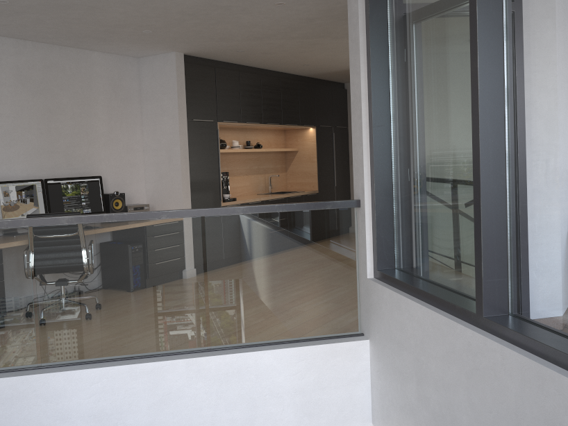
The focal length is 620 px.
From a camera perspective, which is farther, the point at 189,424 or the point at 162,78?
the point at 162,78

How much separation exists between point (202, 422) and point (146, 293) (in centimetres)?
86

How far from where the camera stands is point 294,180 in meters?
10.4

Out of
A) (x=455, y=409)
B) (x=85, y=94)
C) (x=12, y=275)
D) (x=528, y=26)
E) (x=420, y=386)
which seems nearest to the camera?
(x=528, y=26)

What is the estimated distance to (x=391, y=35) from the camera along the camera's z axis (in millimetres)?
3764

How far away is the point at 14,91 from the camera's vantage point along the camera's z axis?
6041mm

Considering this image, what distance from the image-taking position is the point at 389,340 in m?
3.67

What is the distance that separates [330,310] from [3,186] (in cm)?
358

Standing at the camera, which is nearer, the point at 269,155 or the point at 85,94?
the point at 85,94

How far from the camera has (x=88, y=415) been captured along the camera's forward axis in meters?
3.63

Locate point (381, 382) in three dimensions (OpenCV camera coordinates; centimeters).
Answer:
(60, 104, 384)

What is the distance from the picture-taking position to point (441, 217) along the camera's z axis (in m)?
3.30

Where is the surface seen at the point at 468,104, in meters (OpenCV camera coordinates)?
(0.88, -0.52, 2.96)

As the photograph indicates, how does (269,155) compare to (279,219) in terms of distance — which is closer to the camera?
(279,219)

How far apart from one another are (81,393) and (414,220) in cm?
220

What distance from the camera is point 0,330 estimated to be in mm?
3577

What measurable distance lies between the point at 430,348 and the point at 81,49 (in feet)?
17.4

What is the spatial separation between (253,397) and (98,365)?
97 centimetres

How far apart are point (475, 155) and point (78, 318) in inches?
96.4

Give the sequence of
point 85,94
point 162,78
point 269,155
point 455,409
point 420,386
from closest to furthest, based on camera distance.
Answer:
point 455,409 → point 420,386 → point 85,94 → point 162,78 → point 269,155

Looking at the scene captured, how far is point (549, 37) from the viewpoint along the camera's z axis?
7.74ft

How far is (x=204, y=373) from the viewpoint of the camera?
3771mm

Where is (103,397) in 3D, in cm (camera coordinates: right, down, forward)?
(-107, 109, 364)
